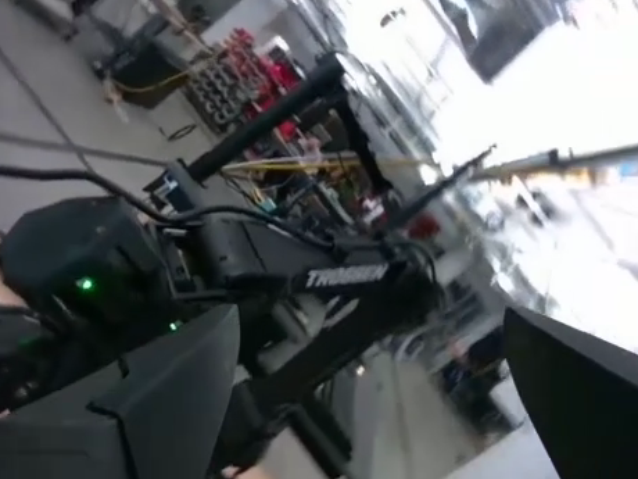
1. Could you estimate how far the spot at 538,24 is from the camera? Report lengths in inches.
140.5 inches
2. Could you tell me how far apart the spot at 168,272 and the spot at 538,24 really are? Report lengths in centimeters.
415.6 centimeters
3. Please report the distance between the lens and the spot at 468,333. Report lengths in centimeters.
451.1 centimeters
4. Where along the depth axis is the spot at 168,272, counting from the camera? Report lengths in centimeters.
30.1 centimeters
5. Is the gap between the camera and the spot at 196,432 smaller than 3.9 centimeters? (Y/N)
N
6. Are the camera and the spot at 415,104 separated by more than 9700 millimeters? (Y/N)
N
